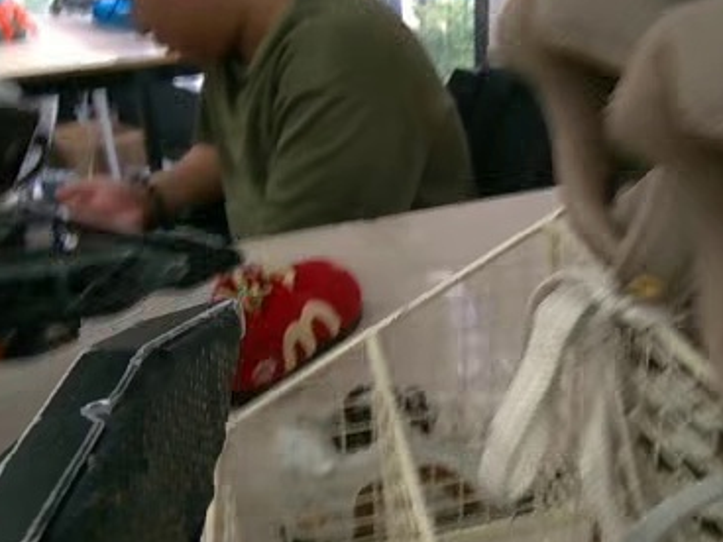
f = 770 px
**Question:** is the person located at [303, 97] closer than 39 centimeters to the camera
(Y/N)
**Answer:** N

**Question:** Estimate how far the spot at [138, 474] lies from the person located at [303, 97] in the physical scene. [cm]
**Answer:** roughly 79.9 centimeters

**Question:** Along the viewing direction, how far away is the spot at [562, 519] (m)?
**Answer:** roughly 0.358 meters

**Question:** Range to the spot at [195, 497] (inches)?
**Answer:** roughly 3.5 inches

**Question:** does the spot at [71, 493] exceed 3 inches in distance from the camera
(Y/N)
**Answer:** N

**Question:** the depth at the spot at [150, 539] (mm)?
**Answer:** roughly 77 millimeters

